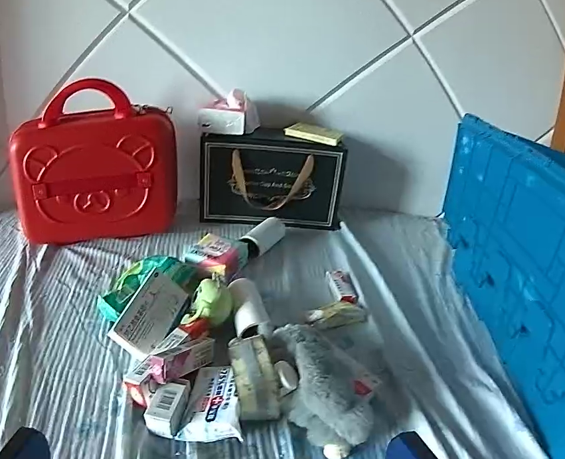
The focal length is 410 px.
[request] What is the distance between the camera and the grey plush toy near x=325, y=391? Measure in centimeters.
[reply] About 37.0 centimeters.
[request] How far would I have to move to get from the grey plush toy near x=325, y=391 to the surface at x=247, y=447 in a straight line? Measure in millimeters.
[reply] About 102 millimeters.
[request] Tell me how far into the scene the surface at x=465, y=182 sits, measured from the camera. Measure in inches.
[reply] About 25.7 inches.
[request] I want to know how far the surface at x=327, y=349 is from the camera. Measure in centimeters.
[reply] About 43.9 centimeters.
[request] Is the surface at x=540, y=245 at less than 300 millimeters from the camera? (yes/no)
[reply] No.
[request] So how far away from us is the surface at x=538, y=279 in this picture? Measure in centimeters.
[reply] About 43.4 centimeters.
